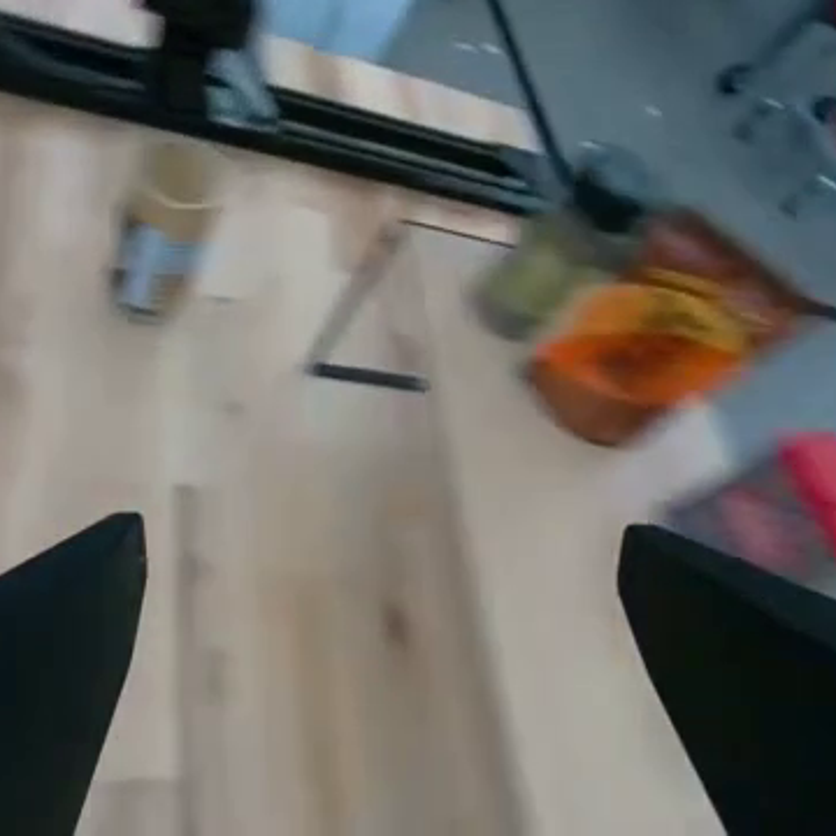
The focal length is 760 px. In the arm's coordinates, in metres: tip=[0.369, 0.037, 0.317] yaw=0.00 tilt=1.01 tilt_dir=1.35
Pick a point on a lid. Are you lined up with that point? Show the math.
Lid: pixel (616, 189)
Spot straight below the gripper: (119, 827)
Gap right in the image: about 0.159 m
Gap up in the image: about 0.239 m
Image right, in the arm's axes = (cos(yaw), sin(yaw)) = (cos(0.00), sin(0.00)) = (1.000, 0.000)
Image up, in the arm's axes = (-sin(yaw), cos(yaw)) = (0.000, 1.000)
Move = gap right * image right + gap up * image up = 0.159 * (1.000, 0.000) + 0.239 * (0.000, 1.000) = (0.159, 0.239) m
New position = tip + move = (0.369, 0.037) + (0.159, 0.239) = (0.528, 0.276) m
Length of the move = sqrt(0.159^2 + 0.239^2) = 0.287 m
Lined up (within 0.02 m)? 0.287 >= 0.02, so no
